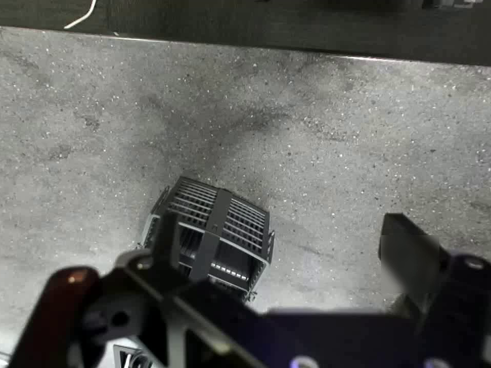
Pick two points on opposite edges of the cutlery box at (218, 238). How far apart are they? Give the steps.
Actual size ≈ 15.4 cm
Edges: (153, 206), (269, 264)
Size in the image = √((269 − 153)² + (264 − 206)²) = 130 px
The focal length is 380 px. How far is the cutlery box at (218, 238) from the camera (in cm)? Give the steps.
Depth = focal length × actual size / size in the image = 380 × 15.4 / 130 = 45.0 cm
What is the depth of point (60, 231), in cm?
63.1
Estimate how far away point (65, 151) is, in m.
0.556
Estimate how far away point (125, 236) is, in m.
0.609
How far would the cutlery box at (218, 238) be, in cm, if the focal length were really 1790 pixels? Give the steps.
Depth = focal length × actual size / size in the image = 1790 × 15.4 / 130 = 212.0 cm
